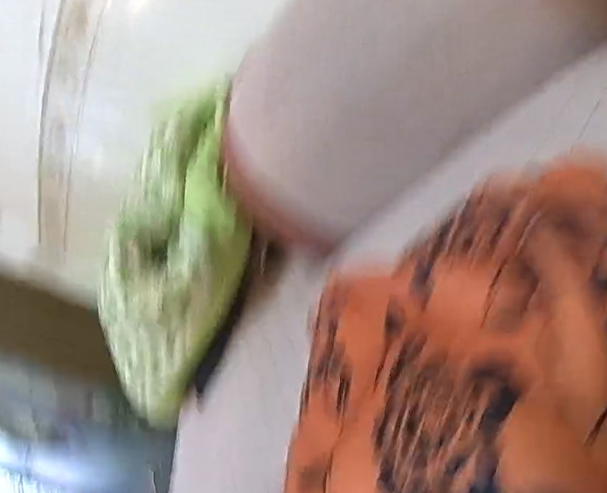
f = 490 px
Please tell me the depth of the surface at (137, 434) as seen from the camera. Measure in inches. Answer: 47.6 in
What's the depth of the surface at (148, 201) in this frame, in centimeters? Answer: 64.4 cm
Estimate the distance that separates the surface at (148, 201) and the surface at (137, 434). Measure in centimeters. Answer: 82.6 cm
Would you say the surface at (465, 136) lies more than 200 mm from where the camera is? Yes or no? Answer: yes
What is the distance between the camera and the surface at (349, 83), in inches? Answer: 17.1 in
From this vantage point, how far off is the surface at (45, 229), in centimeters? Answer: 130.8 cm
